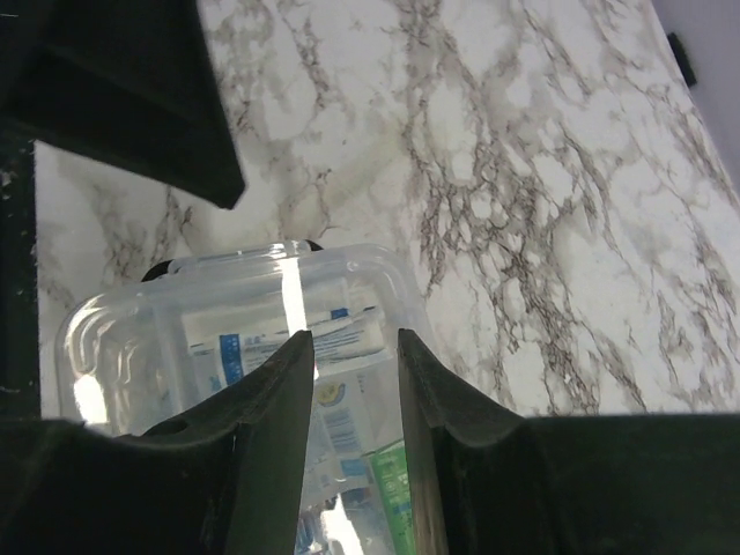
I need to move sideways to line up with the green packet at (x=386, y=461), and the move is 0.012 metres to the right.
